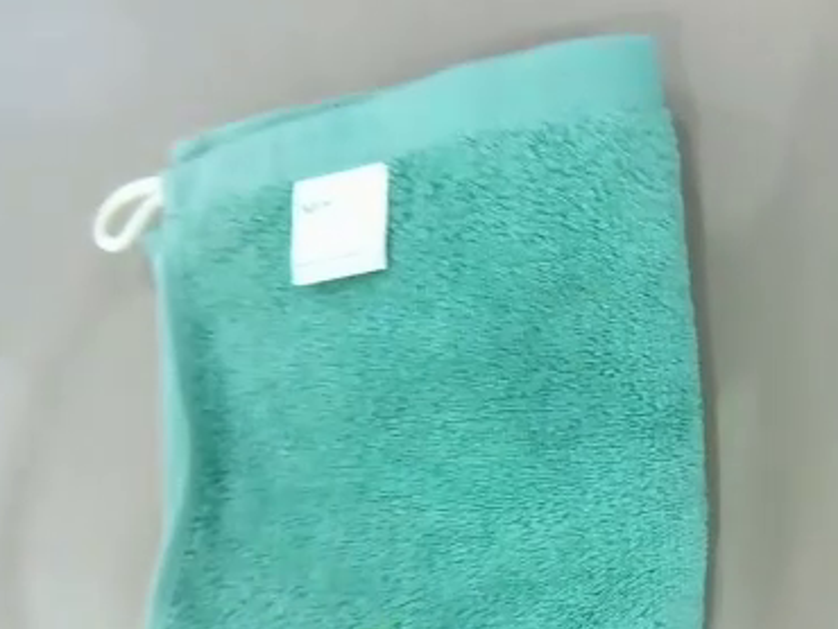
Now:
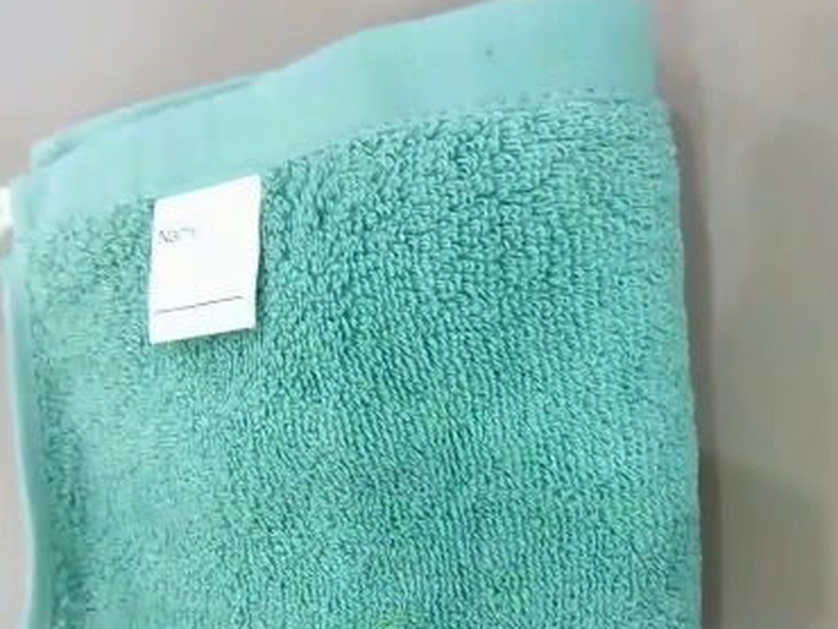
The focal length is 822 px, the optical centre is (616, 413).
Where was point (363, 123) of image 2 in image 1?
[464, 125]
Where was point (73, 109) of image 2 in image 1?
[216, 114]
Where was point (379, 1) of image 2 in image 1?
[466, 39]
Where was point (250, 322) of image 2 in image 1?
[381, 265]
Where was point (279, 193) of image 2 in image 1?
[402, 175]
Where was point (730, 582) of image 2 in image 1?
[725, 445]
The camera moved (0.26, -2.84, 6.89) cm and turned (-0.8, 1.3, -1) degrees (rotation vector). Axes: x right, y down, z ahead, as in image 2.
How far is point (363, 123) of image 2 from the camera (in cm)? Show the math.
Same point in image 1: (464, 125)
Lens distortion: too large to triangulate
Estimated depth ≈ 13.7 cm
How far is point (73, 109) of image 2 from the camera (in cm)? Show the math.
Same point in image 1: (216, 114)
Lens distortion: too large to triangulate
Estimated depth ≈ 17.3 cm
